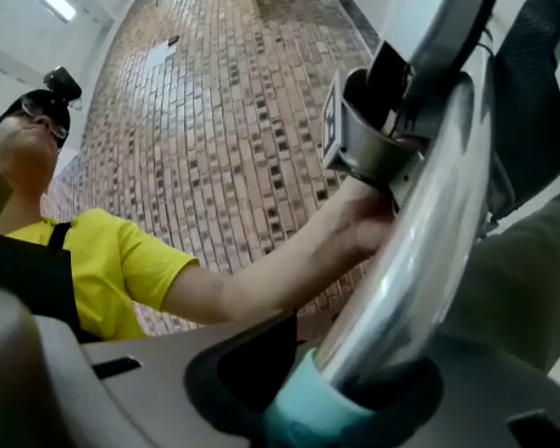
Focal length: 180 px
How far is pixel column 304, row 186 located from the brick wall seen at column 229, row 95? Report lengths in cm. Just the number.
63.8
For this image, determine the depth of the brick wall seen at column 229, row 95. Report lengths in cm. Just the number.
86.3
Camera-to-pixel column 232, row 170 range? Report lengths in cm. Just the number.
85.0
is pixel column 284, row 166 closer than 49 cm to the camera
Reply YES or NO.
NO.
How far do you reckon pixel column 267, row 79 is from pixel column 284, row 166? Report lengths in cm. Just the number.
50.3
Distance, pixel column 319, row 66 to pixel column 249, row 205? Report lengths in cm. Just the number.
81.4
How far from the camera would you say pixel column 249, row 205 is? Report lengths in cm. Just the number.
83.3
